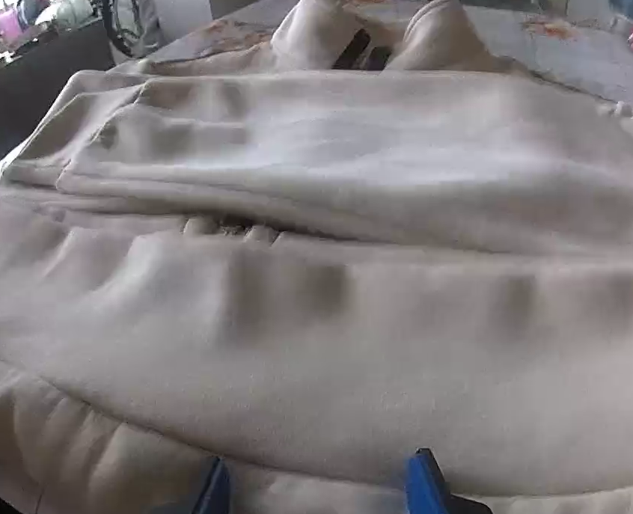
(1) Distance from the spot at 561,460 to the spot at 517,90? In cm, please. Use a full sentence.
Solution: As the crow flies, the spot at 517,90 to the spot at 561,460 is 23.6 cm.
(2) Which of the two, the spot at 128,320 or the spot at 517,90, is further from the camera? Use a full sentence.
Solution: Comparing how far the spot at 128,320 and the spot at 517,90 are from the camera, the farther is the spot at 517,90.
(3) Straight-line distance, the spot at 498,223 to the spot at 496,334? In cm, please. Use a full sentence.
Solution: Taking depth into account, the spot at 498,223 and the spot at 496,334 are 5.9 cm apart.
